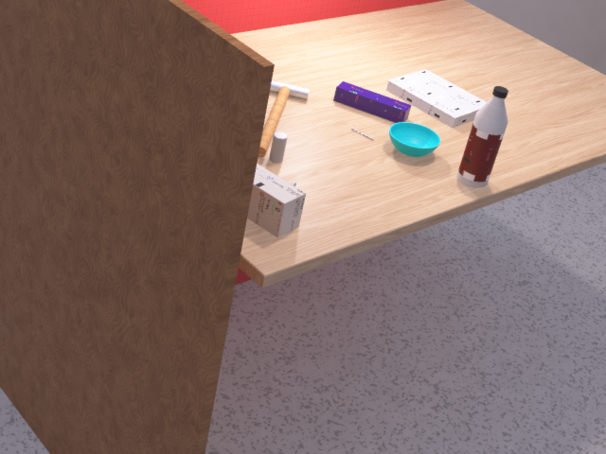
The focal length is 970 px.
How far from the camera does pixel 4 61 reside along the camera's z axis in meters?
2.049

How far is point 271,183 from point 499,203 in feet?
7.322

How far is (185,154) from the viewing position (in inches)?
63.25

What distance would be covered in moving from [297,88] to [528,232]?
1734mm

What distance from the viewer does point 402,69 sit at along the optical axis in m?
2.532

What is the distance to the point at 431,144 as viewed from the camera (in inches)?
85.43

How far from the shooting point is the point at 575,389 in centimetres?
299.6

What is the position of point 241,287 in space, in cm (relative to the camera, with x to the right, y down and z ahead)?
(-19.6, 19.3, 311.7)

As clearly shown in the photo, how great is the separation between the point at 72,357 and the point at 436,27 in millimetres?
1418

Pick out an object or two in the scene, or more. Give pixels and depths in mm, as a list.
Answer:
- box (371, 102): 2267 mm
- hammer (278, 109): 2164 mm

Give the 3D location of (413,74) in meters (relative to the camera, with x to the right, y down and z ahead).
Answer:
(0.279, -0.387, 2.450)

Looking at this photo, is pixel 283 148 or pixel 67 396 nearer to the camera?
pixel 283 148

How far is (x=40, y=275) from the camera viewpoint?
218.7cm

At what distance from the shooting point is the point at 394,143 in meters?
2.123

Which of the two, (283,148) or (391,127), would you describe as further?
(391,127)

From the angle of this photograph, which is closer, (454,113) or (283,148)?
(283,148)

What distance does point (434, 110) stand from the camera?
7.614 feet

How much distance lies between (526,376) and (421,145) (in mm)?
1129
